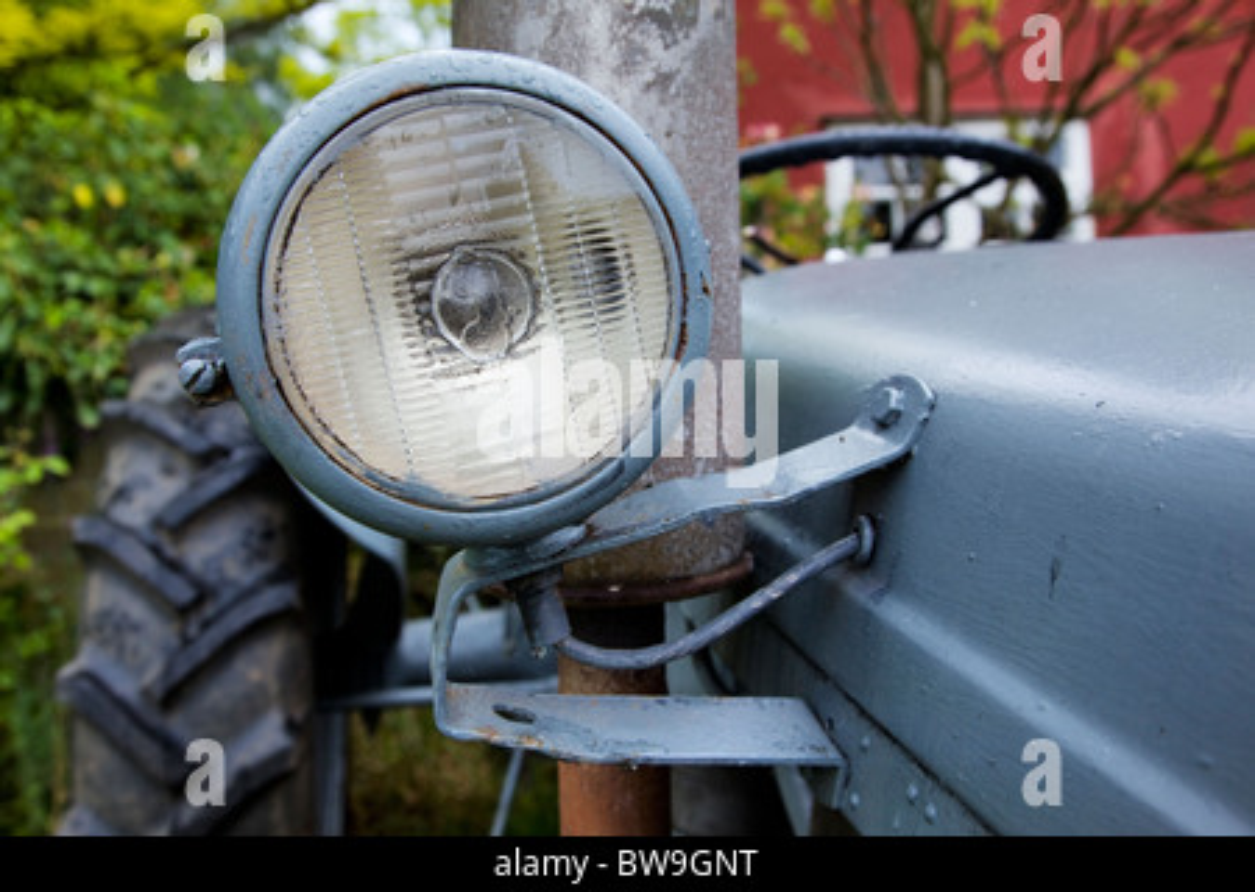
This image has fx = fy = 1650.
How far is the headlight housing from where the picture was taken?
565 mm
How far from the camera would you say point x=1024, y=583 is?
544 mm
Check if point x=712, y=411 is closer to camera than point x=935, y=600. True or false?
false
how far apart the metal bracket located at x=640, y=522 and the headlight housing located at x=464, y=296
113 mm
Distance of the metal bracket from the lens?
618 mm
What's the length of the vector from point x=391, y=366 to point x=712, y=411?
162 mm
Need depth of point x=391, y=366 from the camera.
562 mm
Say how far point x=935, y=600 is from point x=1024, y=583.
46 mm
